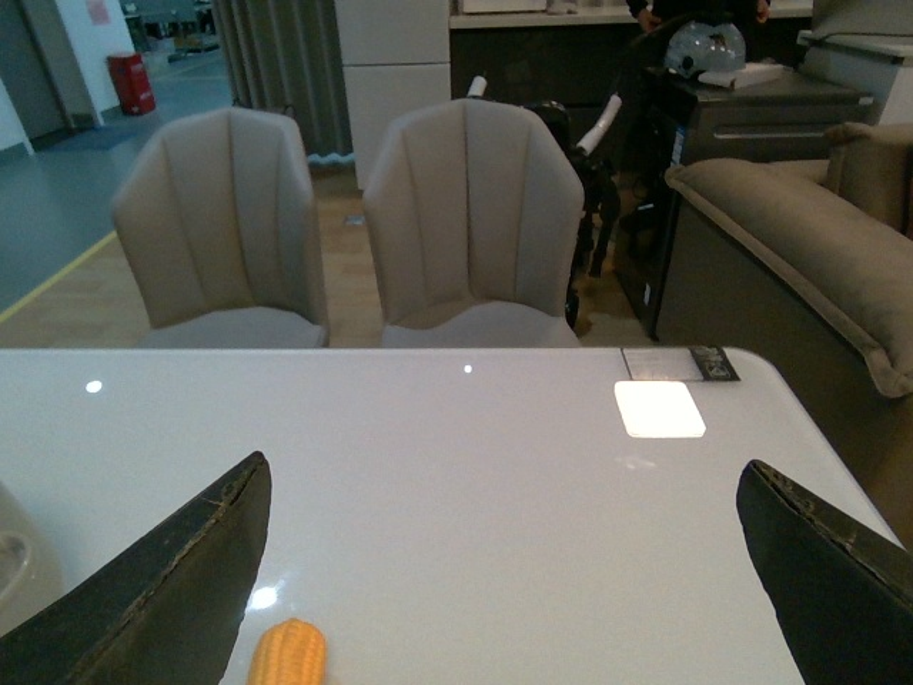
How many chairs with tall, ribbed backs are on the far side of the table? There are two chairs on the far side of the table.
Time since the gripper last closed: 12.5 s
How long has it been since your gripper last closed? 12.5 seconds
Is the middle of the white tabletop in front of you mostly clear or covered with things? The middle of the white tabletop is mostly clear.
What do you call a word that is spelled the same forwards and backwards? A word spelled the same forwards and backwards is called a palindrome.
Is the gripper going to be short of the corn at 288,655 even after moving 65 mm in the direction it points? yes
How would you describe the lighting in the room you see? Rather dim, with bright reflections
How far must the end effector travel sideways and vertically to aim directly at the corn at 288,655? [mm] 116 to the left, then 282 down
